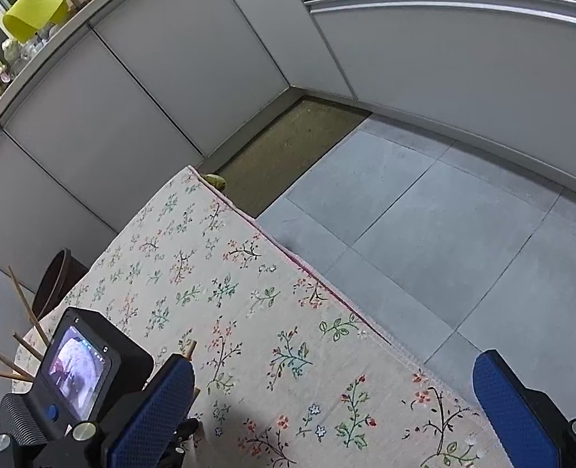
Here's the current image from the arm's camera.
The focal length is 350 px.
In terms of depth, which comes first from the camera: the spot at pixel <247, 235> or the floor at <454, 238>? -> The spot at pixel <247, 235>
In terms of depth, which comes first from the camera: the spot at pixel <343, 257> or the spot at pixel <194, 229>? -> The spot at pixel <194, 229>
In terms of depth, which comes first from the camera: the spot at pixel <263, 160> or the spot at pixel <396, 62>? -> The spot at pixel <396, 62>
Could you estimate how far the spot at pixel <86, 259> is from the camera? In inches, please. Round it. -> About 44 inches
